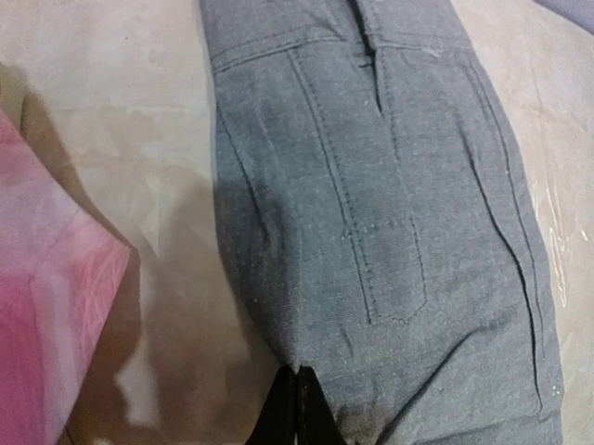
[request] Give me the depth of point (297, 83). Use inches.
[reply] 4.1 inches
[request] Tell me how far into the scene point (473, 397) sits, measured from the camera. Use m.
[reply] 0.100 meters
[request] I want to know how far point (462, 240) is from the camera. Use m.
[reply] 0.106 meters
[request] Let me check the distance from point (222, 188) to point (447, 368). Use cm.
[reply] 10.5 centimeters
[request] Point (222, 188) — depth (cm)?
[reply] 10.0 centimeters
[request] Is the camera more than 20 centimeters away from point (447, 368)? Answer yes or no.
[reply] no
